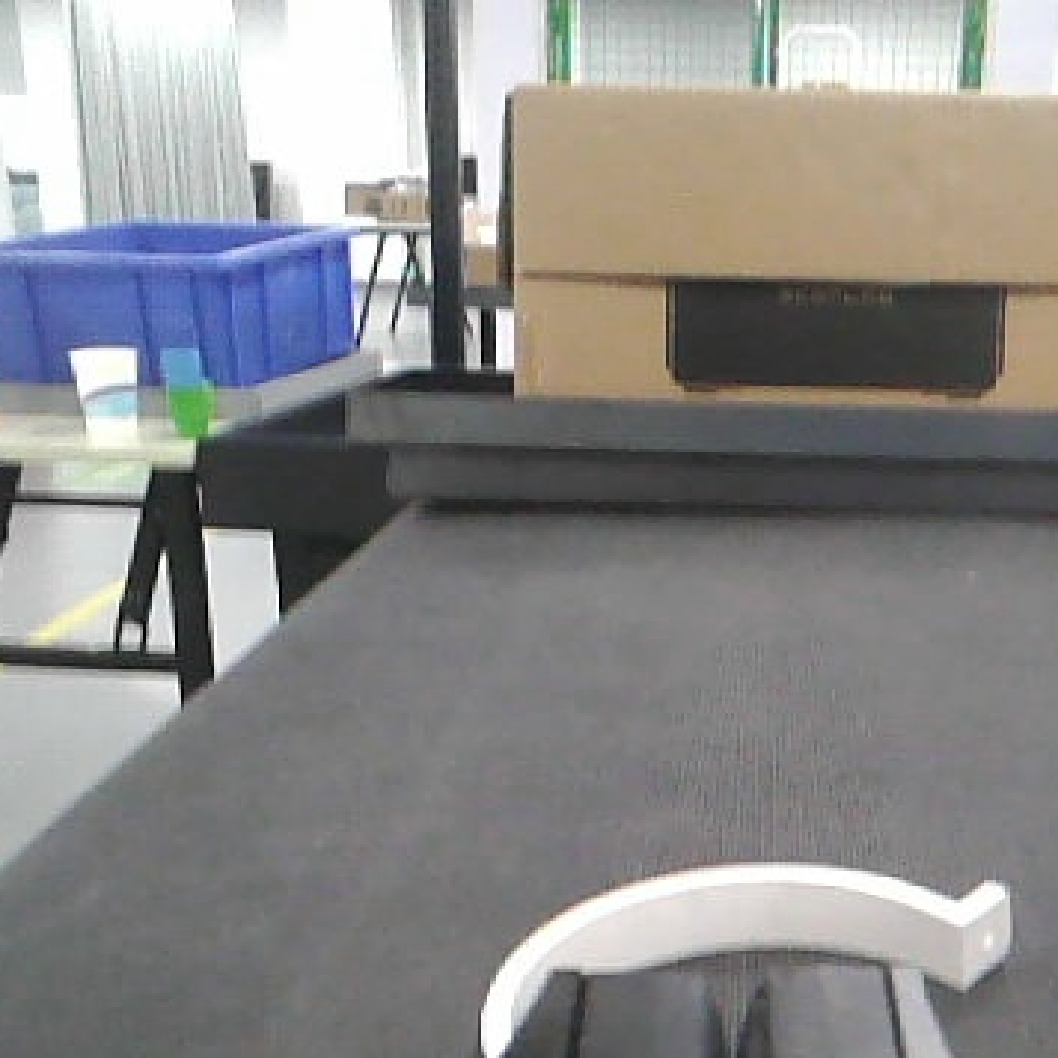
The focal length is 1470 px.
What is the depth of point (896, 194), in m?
1.022
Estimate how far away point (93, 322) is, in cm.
162.0
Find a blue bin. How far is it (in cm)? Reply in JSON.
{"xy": [254, 295], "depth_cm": 166.3}
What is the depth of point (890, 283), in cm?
103.8
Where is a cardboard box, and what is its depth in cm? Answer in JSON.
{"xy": [723, 245], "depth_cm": 103.5}
